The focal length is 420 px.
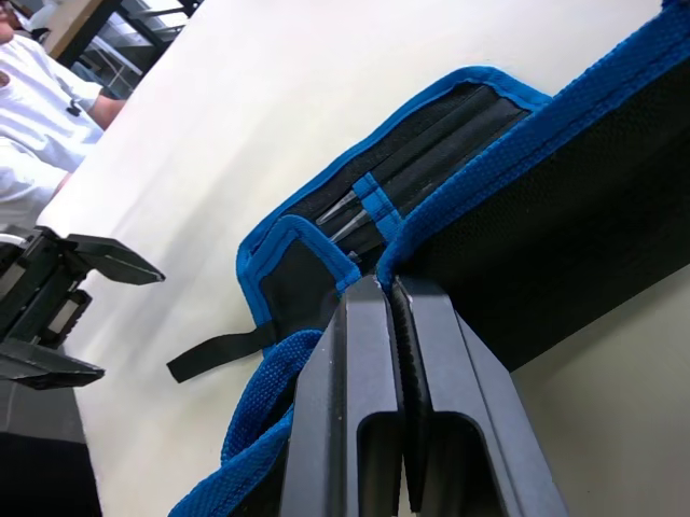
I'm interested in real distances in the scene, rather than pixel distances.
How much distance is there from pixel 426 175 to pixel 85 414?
0.275 meters

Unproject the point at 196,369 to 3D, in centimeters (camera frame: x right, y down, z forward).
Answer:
(-8.4, 6.4, 23.6)

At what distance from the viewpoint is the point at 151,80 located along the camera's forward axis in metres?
0.589

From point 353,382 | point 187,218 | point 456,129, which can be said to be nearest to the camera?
point 353,382

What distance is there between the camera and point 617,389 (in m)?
0.113

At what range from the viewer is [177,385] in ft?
0.797

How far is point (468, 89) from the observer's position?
0.640ft

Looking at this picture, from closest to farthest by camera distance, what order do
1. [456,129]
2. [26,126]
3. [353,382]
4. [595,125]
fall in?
1. [353,382]
2. [595,125]
3. [456,129]
4. [26,126]

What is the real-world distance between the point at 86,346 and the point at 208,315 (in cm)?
14.6

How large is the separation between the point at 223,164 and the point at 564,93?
29.0cm

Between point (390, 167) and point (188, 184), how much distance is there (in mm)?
219

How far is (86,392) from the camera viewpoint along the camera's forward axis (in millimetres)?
295

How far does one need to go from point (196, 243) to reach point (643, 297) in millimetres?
266

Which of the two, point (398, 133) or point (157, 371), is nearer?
point (398, 133)

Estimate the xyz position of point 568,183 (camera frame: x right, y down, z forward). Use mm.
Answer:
(47, -15, 89)

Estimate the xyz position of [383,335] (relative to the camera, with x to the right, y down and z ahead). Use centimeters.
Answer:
(0.6, 1.3, 6.9)

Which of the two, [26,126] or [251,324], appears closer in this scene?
[251,324]

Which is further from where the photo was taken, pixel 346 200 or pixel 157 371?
pixel 157 371

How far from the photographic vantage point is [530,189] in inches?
3.51

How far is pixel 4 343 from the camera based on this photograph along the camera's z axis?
20.2cm

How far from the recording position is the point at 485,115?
18.2 centimetres

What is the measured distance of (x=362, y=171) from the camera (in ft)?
0.688

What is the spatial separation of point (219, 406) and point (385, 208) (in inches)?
5.19
